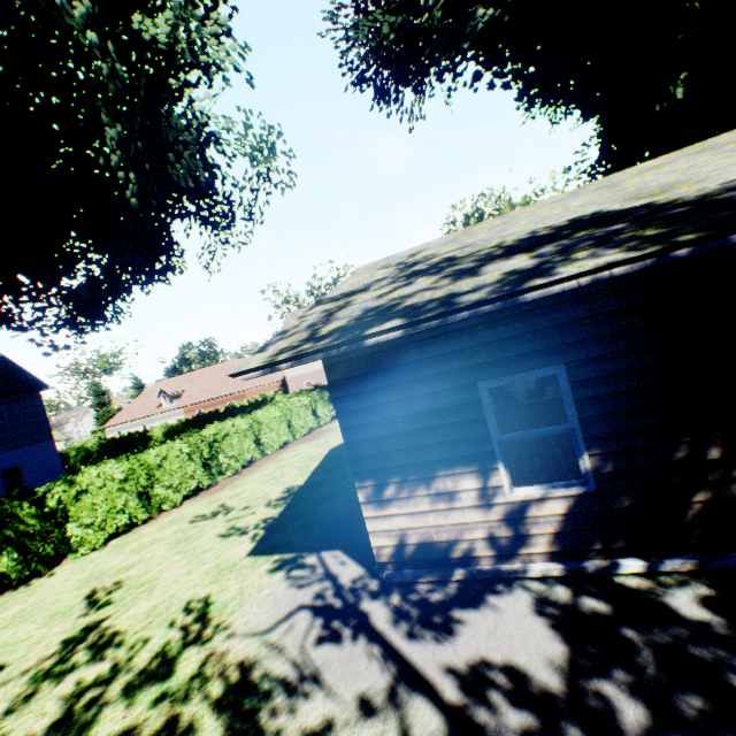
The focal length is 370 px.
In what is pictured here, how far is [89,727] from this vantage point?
4340 mm

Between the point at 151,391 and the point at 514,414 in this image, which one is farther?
the point at 151,391

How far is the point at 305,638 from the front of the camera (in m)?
4.84

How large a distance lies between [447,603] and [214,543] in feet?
20.8

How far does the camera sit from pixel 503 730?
10.3 ft

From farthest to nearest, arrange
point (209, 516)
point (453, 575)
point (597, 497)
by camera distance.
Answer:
point (209, 516) → point (453, 575) → point (597, 497)

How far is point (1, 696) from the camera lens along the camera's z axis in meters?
5.32

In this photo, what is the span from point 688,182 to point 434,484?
5.18 m

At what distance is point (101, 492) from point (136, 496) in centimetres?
207

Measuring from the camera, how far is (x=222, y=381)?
47219 millimetres

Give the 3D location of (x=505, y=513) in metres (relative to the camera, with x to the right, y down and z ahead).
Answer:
(1.82, 1.92, 4.87)

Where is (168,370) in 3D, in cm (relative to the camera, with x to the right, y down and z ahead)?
(-3363, 48, 6203)

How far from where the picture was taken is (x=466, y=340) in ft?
15.7

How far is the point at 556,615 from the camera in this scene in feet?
13.6

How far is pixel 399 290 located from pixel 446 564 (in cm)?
395

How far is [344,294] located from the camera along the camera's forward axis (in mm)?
6824

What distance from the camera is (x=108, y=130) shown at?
926cm

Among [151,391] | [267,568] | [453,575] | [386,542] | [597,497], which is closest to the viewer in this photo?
[597,497]

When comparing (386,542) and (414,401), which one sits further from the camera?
(386,542)

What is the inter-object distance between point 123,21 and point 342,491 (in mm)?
13470

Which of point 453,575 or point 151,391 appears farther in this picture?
point 151,391

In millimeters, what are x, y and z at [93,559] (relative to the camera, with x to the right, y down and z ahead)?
(-7436, 5191, 9977)

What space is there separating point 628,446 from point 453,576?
9.24ft
